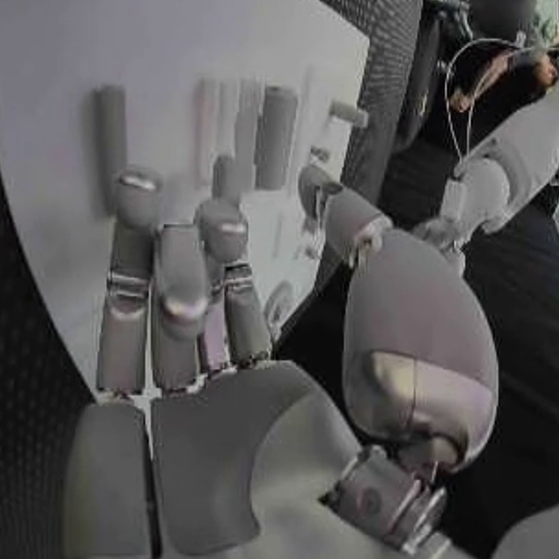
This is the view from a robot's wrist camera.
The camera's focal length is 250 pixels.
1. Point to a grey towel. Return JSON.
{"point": null}
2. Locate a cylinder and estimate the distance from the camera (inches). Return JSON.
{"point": [111, 124], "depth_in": 3.2}
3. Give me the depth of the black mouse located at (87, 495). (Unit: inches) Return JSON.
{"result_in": null}
